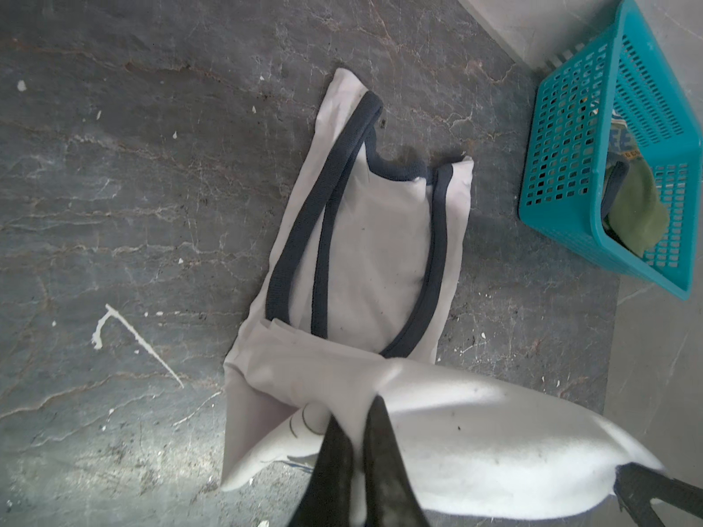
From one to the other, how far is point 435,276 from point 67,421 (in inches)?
11.61

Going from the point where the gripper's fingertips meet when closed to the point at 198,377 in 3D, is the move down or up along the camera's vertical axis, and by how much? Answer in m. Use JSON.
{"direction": "down", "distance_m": 0.028}

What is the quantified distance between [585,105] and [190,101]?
1.298ft

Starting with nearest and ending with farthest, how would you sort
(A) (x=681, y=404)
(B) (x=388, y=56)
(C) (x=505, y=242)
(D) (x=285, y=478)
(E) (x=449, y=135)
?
(D) (x=285, y=478)
(B) (x=388, y=56)
(E) (x=449, y=135)
(C) (x=505, y=242)
(A) (x=681, y=404)

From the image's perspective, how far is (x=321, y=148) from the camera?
0.837 ft

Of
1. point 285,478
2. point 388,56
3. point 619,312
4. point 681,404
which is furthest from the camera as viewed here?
point 619,312

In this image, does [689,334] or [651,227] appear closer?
[651,227]

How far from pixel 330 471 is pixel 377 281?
8.84 inches

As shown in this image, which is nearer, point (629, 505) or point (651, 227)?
point (629, 505)

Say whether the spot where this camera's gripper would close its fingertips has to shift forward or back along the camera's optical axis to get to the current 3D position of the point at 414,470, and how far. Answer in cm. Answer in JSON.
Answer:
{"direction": "forward", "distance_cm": 2.0}

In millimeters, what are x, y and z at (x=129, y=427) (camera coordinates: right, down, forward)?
(-142, 98, 198)

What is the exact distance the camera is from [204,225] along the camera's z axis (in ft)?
0.703

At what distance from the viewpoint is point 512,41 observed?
37.7 centimetres

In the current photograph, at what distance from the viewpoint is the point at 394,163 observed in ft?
0.966

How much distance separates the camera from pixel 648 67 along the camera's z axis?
14.14 inches

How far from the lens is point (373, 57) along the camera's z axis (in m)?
0.279

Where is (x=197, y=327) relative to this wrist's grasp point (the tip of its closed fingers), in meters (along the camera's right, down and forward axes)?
(-0.111, -0.006, 0.118)

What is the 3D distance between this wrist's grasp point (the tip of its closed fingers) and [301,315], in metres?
0.160

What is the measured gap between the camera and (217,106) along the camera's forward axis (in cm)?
21.6

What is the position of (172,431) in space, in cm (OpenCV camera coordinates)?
(-12.2, 10.7, 20.9)

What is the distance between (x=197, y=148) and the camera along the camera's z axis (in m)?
0.210

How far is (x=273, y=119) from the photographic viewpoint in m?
0.235

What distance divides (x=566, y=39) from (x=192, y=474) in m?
0.579

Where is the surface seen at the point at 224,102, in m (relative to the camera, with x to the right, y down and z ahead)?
(-0.094, -0.111, 0.218)

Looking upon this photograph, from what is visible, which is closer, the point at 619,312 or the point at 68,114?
the point at 68,114

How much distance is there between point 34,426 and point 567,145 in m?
0.505

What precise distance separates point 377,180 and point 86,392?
258 mm
